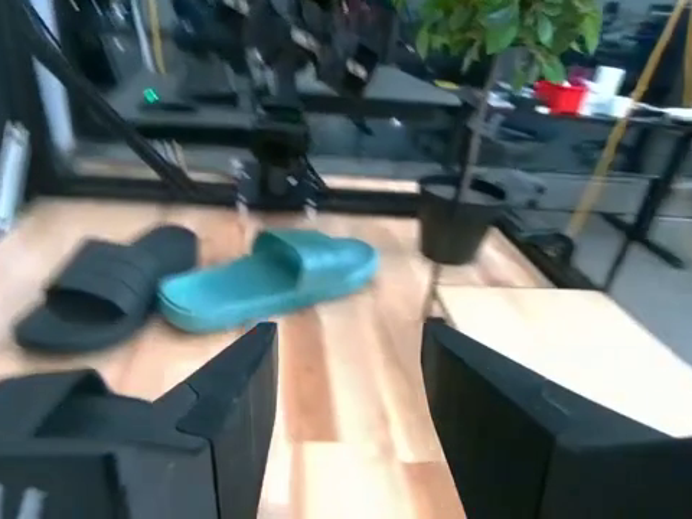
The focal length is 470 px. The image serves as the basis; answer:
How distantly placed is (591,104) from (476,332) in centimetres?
258.3

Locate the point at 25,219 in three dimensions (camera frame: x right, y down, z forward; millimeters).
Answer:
(-431, -53, 596)

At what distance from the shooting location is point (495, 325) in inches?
17.68

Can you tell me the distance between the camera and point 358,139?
3335mm

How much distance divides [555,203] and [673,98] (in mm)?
933

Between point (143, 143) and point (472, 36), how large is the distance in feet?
1.500

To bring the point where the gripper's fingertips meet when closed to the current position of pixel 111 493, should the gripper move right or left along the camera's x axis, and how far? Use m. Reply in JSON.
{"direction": "left", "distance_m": 0.021}

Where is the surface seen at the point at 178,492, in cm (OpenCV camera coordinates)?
(-1.7, 2.3, 4.5)

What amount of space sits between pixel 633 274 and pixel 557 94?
3.564 ft

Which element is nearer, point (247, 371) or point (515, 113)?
point (247, 371)

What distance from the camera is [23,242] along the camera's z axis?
54.5 centimetres

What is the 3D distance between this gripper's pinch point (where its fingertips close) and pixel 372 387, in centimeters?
31.9

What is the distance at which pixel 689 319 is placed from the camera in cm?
235.5

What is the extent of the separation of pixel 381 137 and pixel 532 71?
2.904 m

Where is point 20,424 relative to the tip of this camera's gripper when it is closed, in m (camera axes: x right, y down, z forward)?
(-0.191, 0.077, 0.146)

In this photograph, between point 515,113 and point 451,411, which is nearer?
point 451,411

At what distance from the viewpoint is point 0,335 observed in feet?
1.314

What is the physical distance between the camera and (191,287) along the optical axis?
460mm

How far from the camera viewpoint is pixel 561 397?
0.072 m

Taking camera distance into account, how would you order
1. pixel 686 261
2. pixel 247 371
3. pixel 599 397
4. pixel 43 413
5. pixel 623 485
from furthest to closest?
pixel 686 261 > pixel 599 397 > pixel 43 413 > pixel 247 371 > pixel 623 485

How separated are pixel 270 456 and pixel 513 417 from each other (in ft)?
0.998

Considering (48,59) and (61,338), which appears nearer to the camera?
(61,338)

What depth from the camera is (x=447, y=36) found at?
50.1 centimetres

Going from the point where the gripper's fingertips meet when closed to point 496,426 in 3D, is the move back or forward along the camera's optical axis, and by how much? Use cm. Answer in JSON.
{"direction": "back", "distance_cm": 3.5}

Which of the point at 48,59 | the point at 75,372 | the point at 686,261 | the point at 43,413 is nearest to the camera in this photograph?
the point at 43,413

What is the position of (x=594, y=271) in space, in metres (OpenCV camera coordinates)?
(1.367, 0.068, 2.680)

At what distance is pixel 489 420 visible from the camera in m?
0.076
